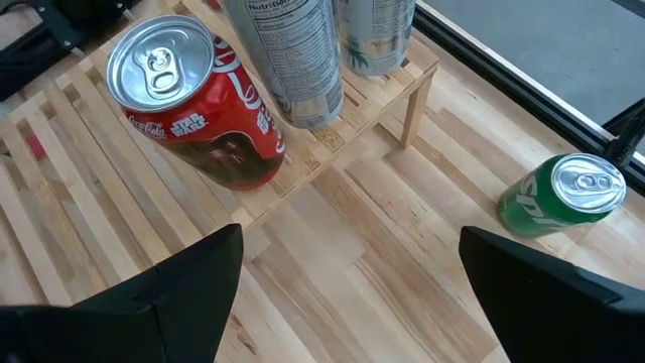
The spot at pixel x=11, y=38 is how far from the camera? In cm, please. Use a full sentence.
Measured from the camera, the spot at pixel x=11, y=38 is 58.5 centimeters away.
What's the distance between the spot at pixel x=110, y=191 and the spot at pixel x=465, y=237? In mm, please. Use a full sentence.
In the real scene, the spot at pixel x=110, y=191 and the spot at pixel x=465, y=237 are separated by 291 millimeters, point to point.
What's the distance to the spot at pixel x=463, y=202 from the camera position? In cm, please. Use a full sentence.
From the lens, the spot at pixel x=463, y=202 is about 40.2 centimeters away.
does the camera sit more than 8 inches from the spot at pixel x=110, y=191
yes
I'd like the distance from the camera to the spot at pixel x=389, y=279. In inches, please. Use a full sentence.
From where the picture was taken, the spot at pixel x=389, y=279 is about 15.2 inches away.
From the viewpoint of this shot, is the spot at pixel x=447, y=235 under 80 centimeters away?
yes
